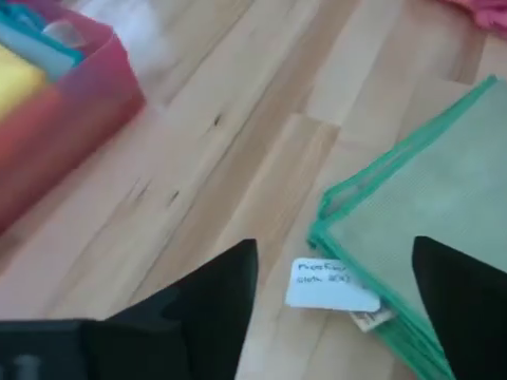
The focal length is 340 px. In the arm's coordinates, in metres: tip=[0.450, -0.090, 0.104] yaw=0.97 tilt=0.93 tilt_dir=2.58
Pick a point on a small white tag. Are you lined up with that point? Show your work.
Small white tag: pixel (325, 288)
Spot straight below the gripper: (330, 326)
Gap right in the image ≈ -0.002 m
Gap up in the image ≈ 0.017 m
Image right, in the arm's axes = (cos(yaw), sin(yaw)) = (cos(0.97), sin(0.97)) = (0.565, 0.825)
Image up, in the arm's axes = (-sin(yaw), cos(yaw)) = (-0.825, 0.565)
Move = gap right × image right + gap up × image up = -0.002 × (0.565, 0.825) + 0.017 × (-0.825, 0.565) = (-0.015, 0.008) m
Target = tip + move = (0.450, -0.090) + (-0.015, 0.008) = (0.435, -0.082) m
Distance to move = √((-0.015)² + 0.008²) = 0.017 m
Lined up (within 0.02 m)? 0.017 < 0.02, so yes
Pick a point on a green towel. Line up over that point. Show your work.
Green towel: pixel (462, 186)
Spot straight below the gripper: (330, 326)
Gap right in the image ≈ 0.095 m
Gap up in the image ≈ 0.088 m
Image right, in the arm's axes = (cos(yaw), sin(yaw)) = (cos(0.97), sin(0.97)) = (0.565, 0.825)
Image up, in the arm's axes = (-sin(yaw), cos(yaw)) = (-0.825, 0.565)
Move = gap right × image right + gap up × image up = 0.095 × (0.565, 0.825) + 0.088 × (-0.825, 0.565) = (-0.019, 0.128) m
Target = tip + move = (0.450, -0.090) + (-0.019, 0.128) = (0.431, 0.038) m
Distance to move = √((-0.019)² + 0.128²) = 0.129 m
Lined up before the move (within 0.02 m)? 0.129 ≥ 0.02, so no
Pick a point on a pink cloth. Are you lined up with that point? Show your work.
Pink cloth: pixel (504, 16)
Spot straight below the gripper: (330, 326)
Gap right in the image ≈ 0.170 m
Gap up in the image ≈ 0.257 m
Image right, in the arm's axes = (cos(yaw), sin(yaw)) = (cos(0.97), sin(0.97)) = (0.565, 0.825)
Image up, in the arm's axes = (-sin(yaw), cos(yaw)) = (-0.825, 0.565)
Move = gap right × image right + gap up × image up = 0.170 × (0.565, 0.825) + 0.257 × (-0.825, 0.565) = (-0.116, 0.285) m
Target = tip + move = (0.450, -0.090) + (-0.116, 0.285) = (0.334, 0.195) m
Distance to move = √((-0.116)² + 0.285²) = 0.308 m
Lined up (within 0.02 m)? 0.308 ≥ 0.02, so no
